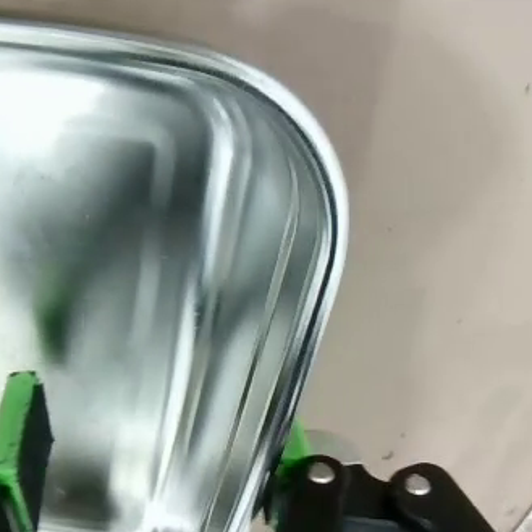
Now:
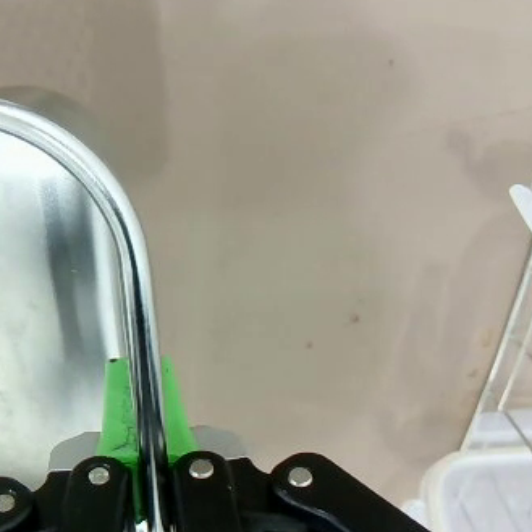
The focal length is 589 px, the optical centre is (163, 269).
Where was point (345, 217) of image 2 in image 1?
[409, 323]
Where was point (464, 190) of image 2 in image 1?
out of view
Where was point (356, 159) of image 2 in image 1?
[446, 238]
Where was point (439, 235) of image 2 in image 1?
[526, 353]
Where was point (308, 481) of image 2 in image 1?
on the gripper
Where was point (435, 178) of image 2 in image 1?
out of view
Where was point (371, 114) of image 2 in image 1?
[482, 170]
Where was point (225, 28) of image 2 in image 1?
out of view
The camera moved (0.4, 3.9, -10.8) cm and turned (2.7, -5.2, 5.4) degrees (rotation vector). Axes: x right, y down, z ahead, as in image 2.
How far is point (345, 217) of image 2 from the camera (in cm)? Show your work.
In image 1: (409, 323)
Lens distortion: too large to triangulate
Depth ~ 26.0 cm
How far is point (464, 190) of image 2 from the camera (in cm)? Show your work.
In image 1: out of view, so can't triangulate
Depth ~ 25.1 cm
